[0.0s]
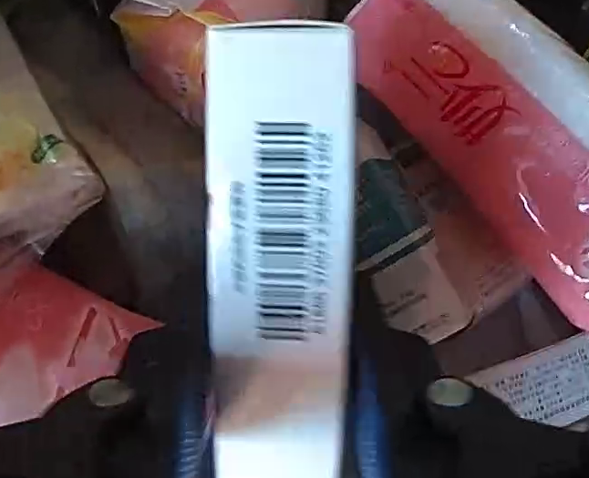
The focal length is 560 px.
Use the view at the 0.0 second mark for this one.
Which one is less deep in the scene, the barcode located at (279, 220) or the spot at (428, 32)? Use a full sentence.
Checking the barcode located at (279, 220) against the spot at (428, 32), the one with less depth is the barcode located at (279, 220).
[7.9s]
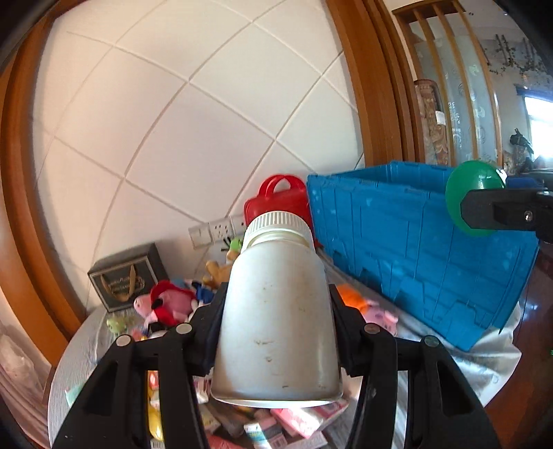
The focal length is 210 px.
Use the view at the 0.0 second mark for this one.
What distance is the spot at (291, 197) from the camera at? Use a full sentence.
The range from the camera to the spot at (291, 197) is 85 mm.
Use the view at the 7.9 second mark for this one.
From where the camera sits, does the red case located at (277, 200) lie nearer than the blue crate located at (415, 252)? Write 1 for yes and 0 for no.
0
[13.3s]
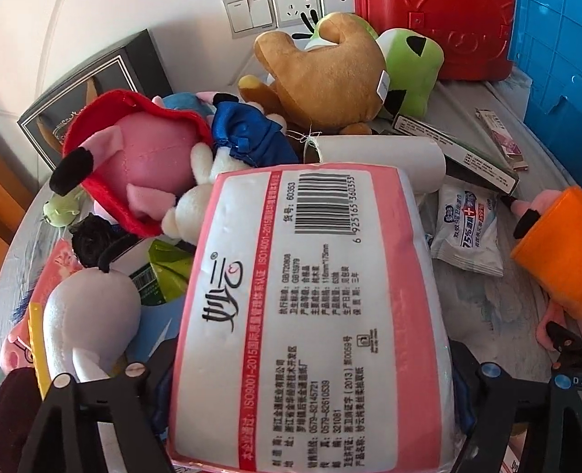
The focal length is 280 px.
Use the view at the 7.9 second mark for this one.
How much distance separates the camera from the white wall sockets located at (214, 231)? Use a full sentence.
From the lens, the white wall sockets located at (214, 231) is about 794 mm away.
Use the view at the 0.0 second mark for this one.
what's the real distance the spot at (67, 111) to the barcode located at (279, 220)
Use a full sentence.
Measured point to point, the spot at (67, 111) and the barcode located at (279, 220) are 72 mm apart.
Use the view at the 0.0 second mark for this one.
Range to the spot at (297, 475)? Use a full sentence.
The spot at (297, 475) lies at roughly 102 mm from the camera.
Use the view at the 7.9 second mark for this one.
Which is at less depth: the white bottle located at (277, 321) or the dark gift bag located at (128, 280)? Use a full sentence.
Of the white bottle located at (277, 321) and the dark gift bag located at (128, 280), the one in front from the camera's view is the white bottle.
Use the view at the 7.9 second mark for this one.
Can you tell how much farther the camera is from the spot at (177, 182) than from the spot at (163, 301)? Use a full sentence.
Along the optical axis, the spot at (177, 182) is offset behind the spot at (163, 301) by 314 mm.
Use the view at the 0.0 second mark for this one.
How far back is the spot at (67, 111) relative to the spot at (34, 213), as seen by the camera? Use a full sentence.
The front-to-back separation from the spot at (34, 213) back to the spot at (67, 111) is 28 mm.
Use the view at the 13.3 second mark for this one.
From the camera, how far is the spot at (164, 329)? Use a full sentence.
The spot at (164, 329) lies at roughly 144 mm from the camera.
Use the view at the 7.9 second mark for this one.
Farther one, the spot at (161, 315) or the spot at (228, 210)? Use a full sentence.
As for the spot at (161, 315) and the spot at (228, 210), the farther away is the spot at (228, 210).
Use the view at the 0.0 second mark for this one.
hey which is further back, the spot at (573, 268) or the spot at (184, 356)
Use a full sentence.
Between the spot at (573, 268) and the spot at (184, 356), the one lying at greater depth is the spot at (573, 268).
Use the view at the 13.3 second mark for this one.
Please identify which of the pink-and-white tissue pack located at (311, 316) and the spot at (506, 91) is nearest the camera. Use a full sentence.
Of the two, the pink-and-white tissue pack located at (311, 316) and the spot at (506, 91), the one nearest the camera is the pink-and-white tissue pack located at (311, 316).
